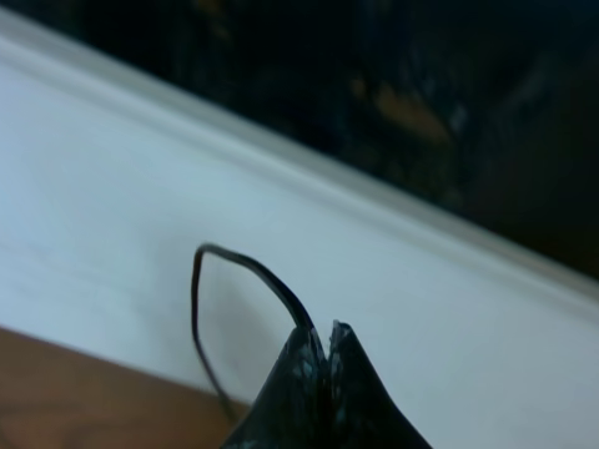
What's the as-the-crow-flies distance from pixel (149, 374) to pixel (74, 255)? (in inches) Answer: 8.5
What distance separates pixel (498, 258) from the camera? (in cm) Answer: 47.2
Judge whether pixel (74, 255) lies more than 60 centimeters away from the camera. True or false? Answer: False.
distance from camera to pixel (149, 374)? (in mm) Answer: 580
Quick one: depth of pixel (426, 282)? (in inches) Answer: 18.9
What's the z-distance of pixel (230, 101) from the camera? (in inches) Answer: 18.3
